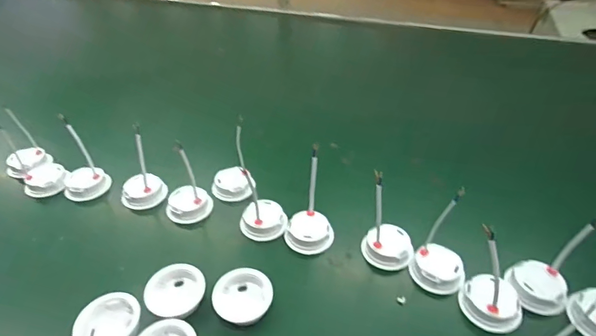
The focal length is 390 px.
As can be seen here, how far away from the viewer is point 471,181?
1387 mm

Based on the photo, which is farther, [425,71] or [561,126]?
[425,71]

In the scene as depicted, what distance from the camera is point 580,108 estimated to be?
1.103 meters

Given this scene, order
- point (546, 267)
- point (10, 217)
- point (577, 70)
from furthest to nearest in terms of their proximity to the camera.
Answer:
1. point (577, 70)
2. point (10, 217)
3. point (546, 267)

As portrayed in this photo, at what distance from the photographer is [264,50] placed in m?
1.808

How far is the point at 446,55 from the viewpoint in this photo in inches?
60.47

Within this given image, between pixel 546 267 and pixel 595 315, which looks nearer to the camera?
pixel 595 315

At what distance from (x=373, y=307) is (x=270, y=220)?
19.6 cm

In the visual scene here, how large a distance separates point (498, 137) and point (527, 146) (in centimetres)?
11.2

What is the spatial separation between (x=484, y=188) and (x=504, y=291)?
36.21 inches

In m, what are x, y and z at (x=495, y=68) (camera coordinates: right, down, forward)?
(0.704, -0.355, 1.382)

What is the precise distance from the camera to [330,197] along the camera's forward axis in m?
1.887

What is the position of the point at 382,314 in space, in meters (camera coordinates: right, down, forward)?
(0.120, 0.208, 0.550)

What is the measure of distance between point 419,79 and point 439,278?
1311 millimetres

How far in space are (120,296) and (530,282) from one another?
0.521 metres

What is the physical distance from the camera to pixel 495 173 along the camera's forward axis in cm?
132.2

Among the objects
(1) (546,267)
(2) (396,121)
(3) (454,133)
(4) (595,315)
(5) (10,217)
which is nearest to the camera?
(4) (595,315)

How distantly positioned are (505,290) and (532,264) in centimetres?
5.4

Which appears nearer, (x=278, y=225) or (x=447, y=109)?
(x=278, y=225)

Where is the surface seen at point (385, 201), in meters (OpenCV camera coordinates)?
(0.371, 0.142, 1.656)

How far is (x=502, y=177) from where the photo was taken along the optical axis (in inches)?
50.89

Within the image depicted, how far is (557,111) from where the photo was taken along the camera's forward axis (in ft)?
3.843

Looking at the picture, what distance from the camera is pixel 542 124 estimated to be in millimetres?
1208
